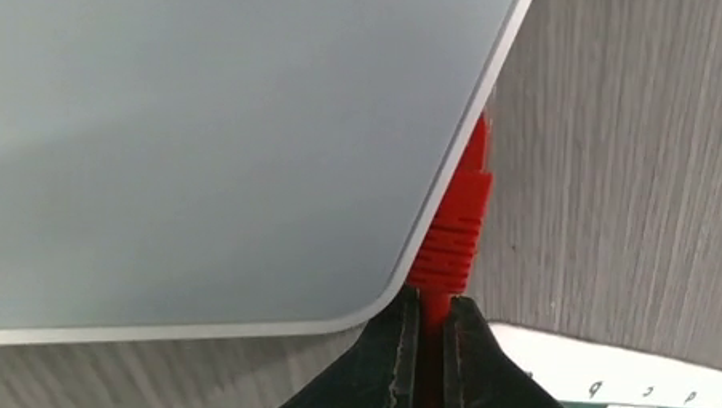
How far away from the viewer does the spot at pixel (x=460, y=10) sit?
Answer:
3.7 inches
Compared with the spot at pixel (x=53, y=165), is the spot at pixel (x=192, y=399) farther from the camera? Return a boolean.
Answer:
true
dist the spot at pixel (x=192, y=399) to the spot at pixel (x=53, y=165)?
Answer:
2.8 inches
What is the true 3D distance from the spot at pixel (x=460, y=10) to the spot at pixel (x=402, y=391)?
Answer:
2.0 inches
